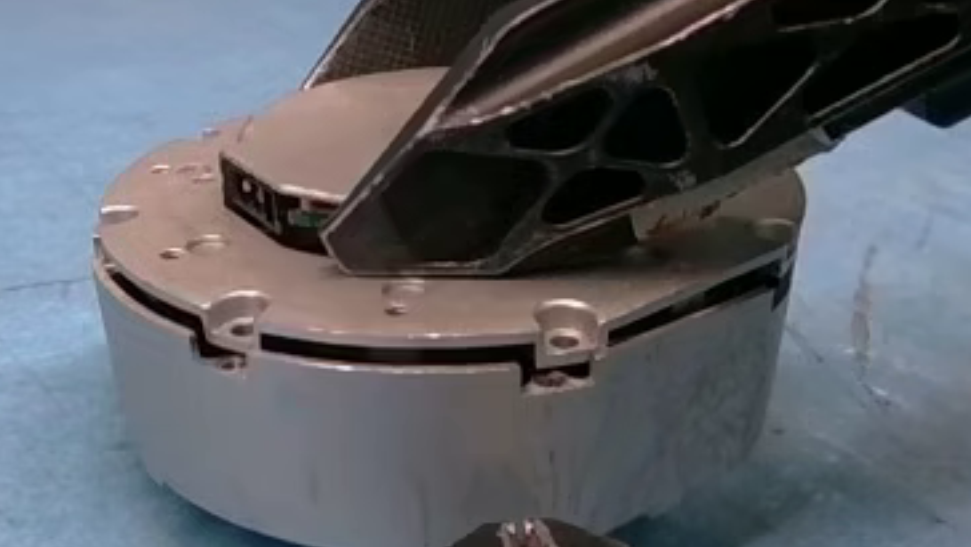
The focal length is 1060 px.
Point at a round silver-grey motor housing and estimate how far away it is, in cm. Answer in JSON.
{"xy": [374, 420], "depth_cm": 11.1}
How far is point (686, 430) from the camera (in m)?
0.12
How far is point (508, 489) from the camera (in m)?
0.12
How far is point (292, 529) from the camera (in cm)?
12.4
